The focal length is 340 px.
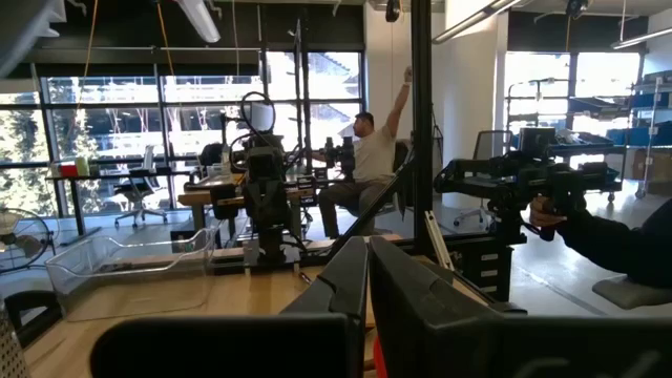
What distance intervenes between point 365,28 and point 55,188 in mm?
3942

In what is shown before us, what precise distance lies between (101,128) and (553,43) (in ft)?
18.64

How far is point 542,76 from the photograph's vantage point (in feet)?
14.51

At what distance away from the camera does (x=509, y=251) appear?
855 millimetres

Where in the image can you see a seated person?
[370, 158]

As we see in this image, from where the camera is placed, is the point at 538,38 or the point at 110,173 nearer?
the point at 110,173

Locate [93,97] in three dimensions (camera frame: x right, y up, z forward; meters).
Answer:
(-2.718, 1.059, 3.744)

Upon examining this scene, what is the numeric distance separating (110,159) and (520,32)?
5258 millimetres

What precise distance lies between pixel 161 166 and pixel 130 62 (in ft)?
3.90

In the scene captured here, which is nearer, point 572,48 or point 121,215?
point 121,215

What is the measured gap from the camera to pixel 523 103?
4310mm

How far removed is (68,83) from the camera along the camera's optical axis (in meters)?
3.70

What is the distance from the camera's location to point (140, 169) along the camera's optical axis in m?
3.68

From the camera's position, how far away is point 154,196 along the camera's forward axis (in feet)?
12.42

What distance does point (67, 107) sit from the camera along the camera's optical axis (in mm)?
3709

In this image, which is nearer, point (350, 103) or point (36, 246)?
point (36, 246)

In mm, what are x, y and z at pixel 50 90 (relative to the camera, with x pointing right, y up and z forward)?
(-3148, 1112, 3684)

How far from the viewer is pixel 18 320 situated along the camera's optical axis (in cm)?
57.0
